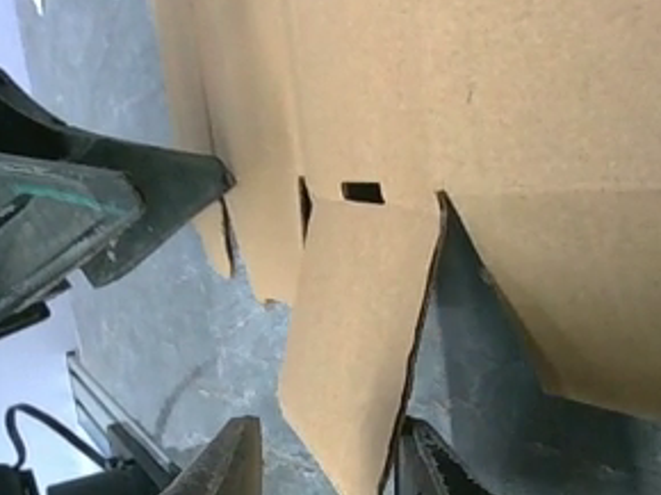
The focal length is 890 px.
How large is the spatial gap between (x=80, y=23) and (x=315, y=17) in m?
0.332

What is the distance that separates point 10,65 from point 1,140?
1.611 ft

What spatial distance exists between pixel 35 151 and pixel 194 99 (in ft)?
0.216

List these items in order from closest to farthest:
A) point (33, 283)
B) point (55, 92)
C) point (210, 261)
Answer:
point (33, 283)
point (210, 261)
point (55, 92)

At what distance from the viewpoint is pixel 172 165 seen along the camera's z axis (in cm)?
33.6

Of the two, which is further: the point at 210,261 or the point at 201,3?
the point at 210,261

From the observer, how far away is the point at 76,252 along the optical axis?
271 millimetres

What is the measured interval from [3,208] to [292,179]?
3.49 inches

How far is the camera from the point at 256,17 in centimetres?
28.7

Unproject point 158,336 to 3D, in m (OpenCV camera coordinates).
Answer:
(-0.097, 0.051, 0.503)

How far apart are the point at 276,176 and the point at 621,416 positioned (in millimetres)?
158

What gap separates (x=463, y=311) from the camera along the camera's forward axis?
8.46 inches

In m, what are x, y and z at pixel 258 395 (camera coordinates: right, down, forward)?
(-0.029, 0.061, 0.363)

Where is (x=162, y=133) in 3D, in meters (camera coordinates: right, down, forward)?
(-0.078, -0.053, 0.423)

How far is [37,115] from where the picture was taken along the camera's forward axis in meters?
0.356

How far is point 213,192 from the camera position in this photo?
1.097 ft

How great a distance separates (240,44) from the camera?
30.4 centimetres

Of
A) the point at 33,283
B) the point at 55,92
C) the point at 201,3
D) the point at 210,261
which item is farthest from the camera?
the point at 55,92

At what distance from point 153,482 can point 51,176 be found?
0.349m

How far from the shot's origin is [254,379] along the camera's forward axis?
1.199 feet

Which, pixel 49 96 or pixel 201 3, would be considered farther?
pixel 49 96

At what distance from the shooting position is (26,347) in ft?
2.758
